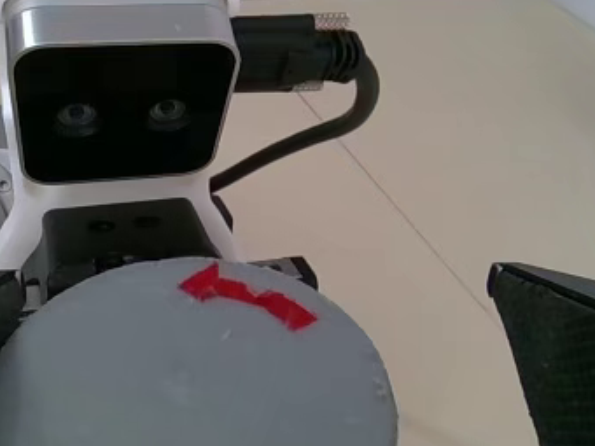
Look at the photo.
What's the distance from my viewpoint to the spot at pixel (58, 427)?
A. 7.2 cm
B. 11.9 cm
A. 7.2 cm
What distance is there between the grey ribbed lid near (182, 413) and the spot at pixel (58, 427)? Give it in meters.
0.014 m
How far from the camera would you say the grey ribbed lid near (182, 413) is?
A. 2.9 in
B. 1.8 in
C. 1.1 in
A. 2.9 in
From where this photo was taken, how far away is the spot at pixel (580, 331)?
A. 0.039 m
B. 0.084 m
B. 0.084 m
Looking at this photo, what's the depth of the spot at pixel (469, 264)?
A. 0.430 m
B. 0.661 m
A. 0.430 m
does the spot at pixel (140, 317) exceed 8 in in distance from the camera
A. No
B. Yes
A. No
